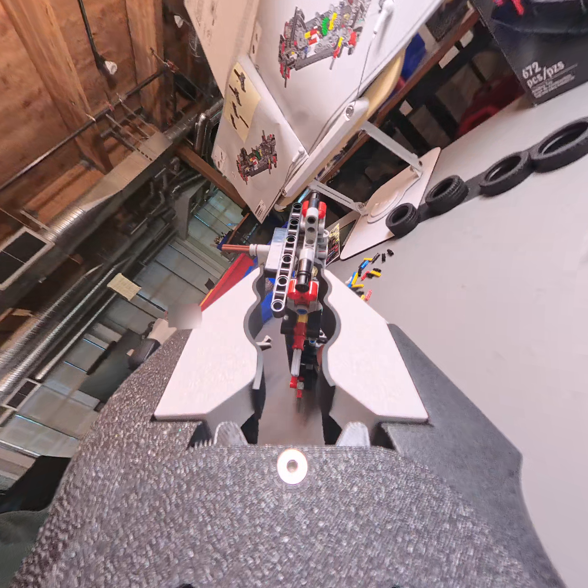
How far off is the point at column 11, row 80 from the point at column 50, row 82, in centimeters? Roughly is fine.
30 centimeters

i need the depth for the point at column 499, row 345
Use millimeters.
165 millimeters

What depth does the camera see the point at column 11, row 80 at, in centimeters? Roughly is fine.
234 centimeters

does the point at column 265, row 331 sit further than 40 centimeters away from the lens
yes

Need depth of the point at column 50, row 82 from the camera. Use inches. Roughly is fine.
99 inches

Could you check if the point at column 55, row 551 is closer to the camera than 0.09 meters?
yes

